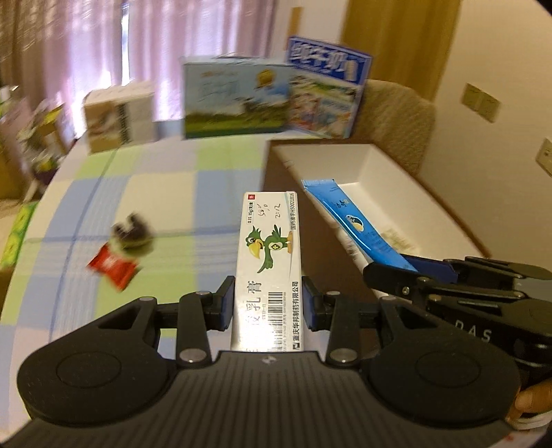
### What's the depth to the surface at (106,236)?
360 millimetres.

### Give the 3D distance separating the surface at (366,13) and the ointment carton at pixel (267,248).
823 millimetres.

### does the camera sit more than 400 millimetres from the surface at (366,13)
Yes.

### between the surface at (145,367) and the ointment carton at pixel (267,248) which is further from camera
The ointment carton at pixel (267,248).

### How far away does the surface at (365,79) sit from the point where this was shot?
572 millimetres.

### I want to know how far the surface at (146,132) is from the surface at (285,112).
369 millimetres.

